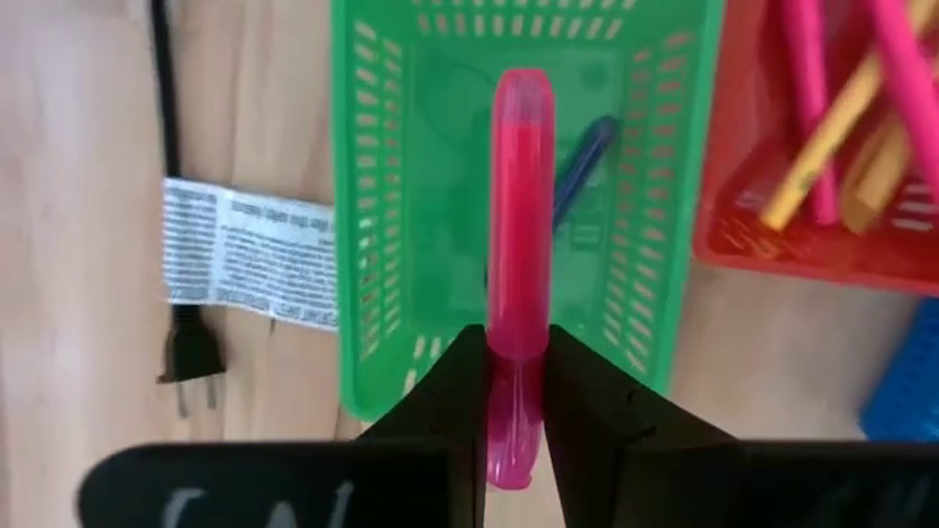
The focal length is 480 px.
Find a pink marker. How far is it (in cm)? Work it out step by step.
Location: (517, 264)
Opposite edges: (516, 489), (524, 70)
Size in the image = √((524 − 516)² + (489 − 70)²) = 419 px
Physical size ≈ 8.5 cm
Distance from the camera = focal length × physical size / size in the image = 480 × 8.5 / 419 = 9.7 cm
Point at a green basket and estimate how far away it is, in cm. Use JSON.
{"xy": [373, 220], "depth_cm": 17.6}
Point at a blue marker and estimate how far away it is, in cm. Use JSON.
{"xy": [584, 162], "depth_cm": 19.5}
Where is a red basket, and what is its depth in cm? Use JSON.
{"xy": [822, 233], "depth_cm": 18.5}
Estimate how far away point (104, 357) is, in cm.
23.1
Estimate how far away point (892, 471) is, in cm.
3.6
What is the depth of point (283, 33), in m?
0.195
